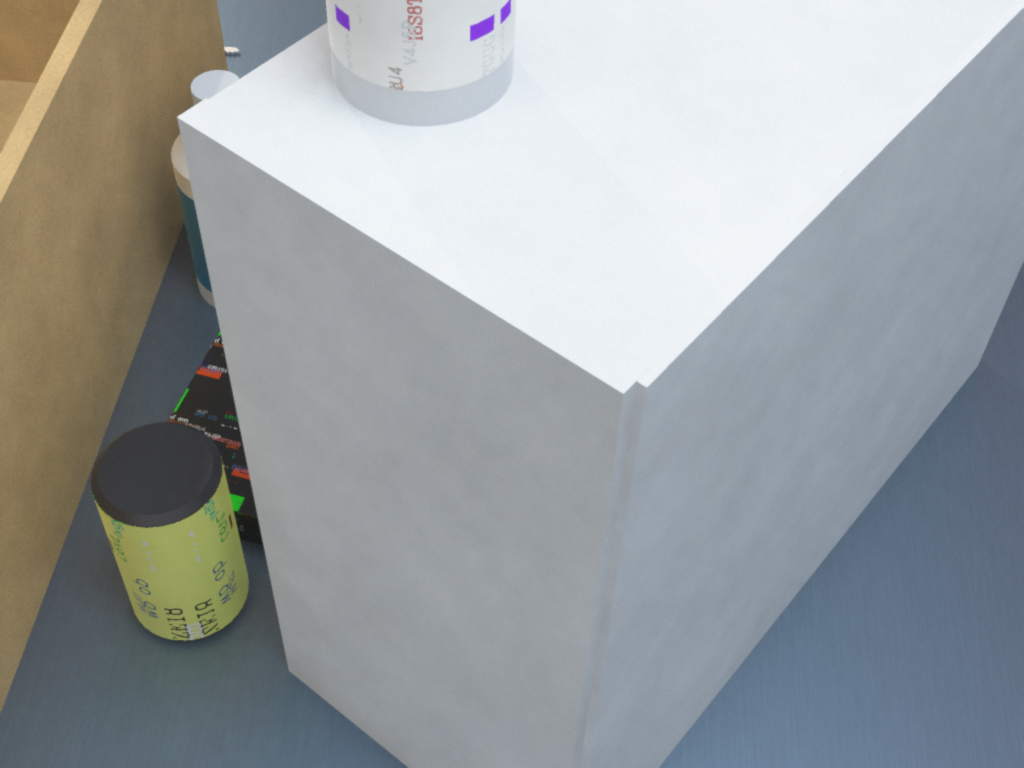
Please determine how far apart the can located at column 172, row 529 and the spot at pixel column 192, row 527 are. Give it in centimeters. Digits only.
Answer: 1.1
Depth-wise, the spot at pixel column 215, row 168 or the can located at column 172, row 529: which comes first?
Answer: spot at pixel column 215, row 168
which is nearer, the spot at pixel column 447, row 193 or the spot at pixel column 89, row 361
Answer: spot at pixel column 447, row 193
